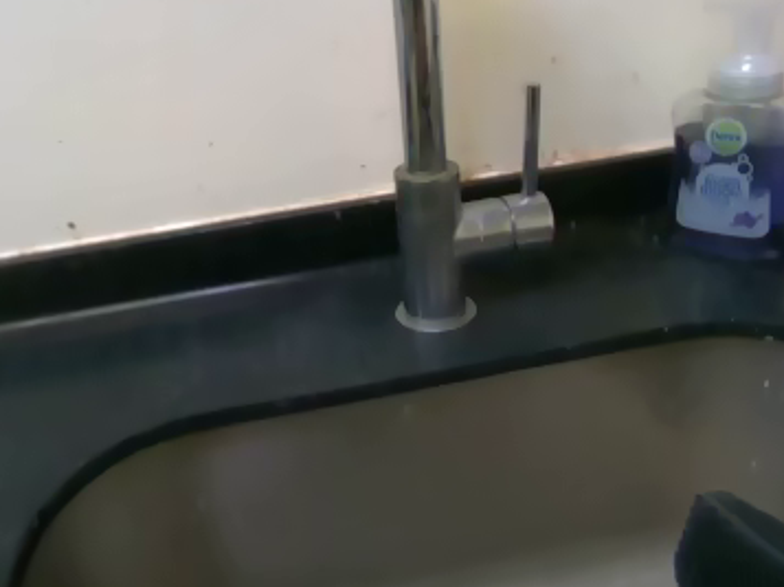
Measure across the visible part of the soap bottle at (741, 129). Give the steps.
Physical span ≈ 17.6 cm
Endpoints: (722, 254), (761, 8)
Span in pixels = √((761 − 722)² + (254 − 8)²) = 249 px
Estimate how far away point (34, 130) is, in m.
0.471
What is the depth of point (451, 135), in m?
0.514
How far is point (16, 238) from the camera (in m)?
0.495
